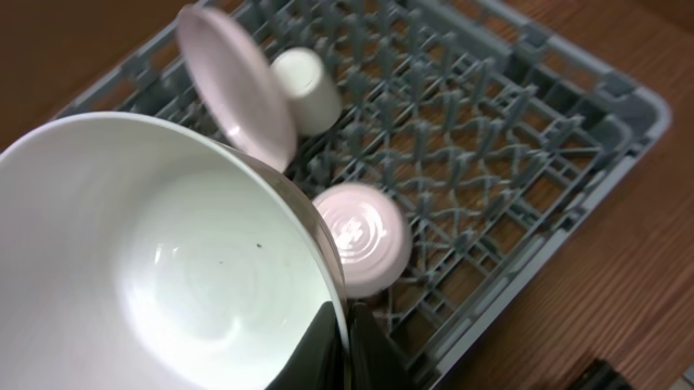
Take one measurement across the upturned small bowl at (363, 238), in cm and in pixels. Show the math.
Real span ≈ 10.8 cm
Edges: (349, 182), (387, 287)
Span in the image = √((387 - 349)² + (287 - 182)²) = 112 px
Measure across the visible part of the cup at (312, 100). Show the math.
Real span ≈ 9.9 cm
Edges: (291, 49), (325, 130)
Span in the image = √((325 - 291)² + (130 - 49)²) = 88 px
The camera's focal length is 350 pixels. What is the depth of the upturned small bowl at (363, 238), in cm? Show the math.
Depth = focal length · real span / span in the image = 350 · 10.8 / 112 = 33.8 cm
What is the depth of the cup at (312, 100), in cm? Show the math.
Depth = focal length · real span / span in the image = 350 · 9.9 / 88 = 39.4 cm
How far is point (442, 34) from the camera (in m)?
0.471
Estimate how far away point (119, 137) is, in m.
0.106
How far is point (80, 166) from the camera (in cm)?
10.9
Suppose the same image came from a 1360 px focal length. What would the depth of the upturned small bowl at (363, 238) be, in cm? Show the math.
Depth = focal length · real span / span in the image = 1360 · 10.8 / 112 = 131.1 cm
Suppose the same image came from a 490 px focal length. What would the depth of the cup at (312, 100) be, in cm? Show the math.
Depth = focal length · real span / span in the image = 490 · 9.9 / 88 = 55.1 cm
